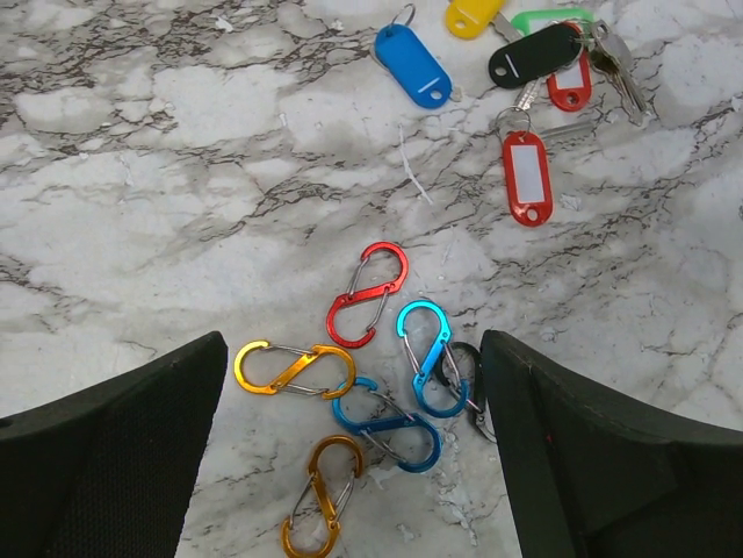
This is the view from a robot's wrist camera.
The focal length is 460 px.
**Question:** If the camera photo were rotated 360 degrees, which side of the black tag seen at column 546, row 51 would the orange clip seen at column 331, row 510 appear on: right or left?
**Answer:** left

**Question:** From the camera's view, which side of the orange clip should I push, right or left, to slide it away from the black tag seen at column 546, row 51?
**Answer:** right

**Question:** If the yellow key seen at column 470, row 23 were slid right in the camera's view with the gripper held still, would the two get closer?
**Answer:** no

